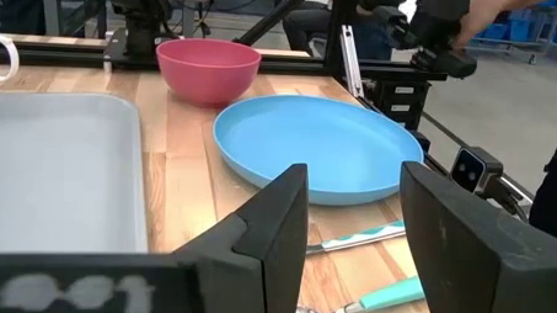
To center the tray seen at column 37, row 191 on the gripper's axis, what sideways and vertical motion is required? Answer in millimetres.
left 272 mm, down 137 mm
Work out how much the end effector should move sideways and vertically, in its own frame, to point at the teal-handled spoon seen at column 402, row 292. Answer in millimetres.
right 52 mm, down 185 mm
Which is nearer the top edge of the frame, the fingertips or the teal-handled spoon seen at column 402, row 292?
the fingertips
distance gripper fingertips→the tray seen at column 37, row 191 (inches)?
around 15 in
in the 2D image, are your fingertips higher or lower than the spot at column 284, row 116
lower
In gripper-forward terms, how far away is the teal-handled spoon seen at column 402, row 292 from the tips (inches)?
around 6 in
